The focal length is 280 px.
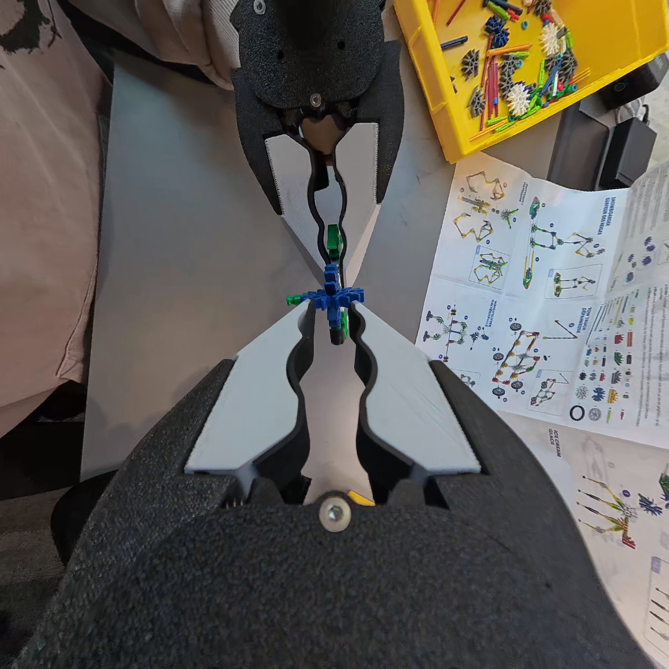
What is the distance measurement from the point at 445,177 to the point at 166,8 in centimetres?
33.9

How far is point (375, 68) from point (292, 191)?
0.071m

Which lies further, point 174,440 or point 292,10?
point 292,10

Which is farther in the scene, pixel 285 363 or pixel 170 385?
pixel 170 385

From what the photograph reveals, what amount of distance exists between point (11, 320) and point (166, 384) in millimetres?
139

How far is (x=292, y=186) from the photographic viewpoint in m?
0.168

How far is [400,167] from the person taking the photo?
14.67 inches

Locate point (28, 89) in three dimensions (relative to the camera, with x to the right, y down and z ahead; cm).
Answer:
(-21.7, -17.4, 19.9)

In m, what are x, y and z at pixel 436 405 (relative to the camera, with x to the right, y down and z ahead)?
(0.029, 0.020, 0.079)

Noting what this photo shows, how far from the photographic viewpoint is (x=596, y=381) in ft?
1.151

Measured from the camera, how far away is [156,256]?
0.990 feet

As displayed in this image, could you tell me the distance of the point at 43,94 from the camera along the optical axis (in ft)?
0.698

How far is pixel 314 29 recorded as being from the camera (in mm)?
134

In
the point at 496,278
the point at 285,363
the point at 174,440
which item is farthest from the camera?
the point at 496,278

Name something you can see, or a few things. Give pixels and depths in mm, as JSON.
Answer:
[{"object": "connector", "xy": [332, 295], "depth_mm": 164}]

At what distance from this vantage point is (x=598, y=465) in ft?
1.074

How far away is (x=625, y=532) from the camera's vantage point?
295 mm

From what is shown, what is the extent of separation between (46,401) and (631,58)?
2.866ft
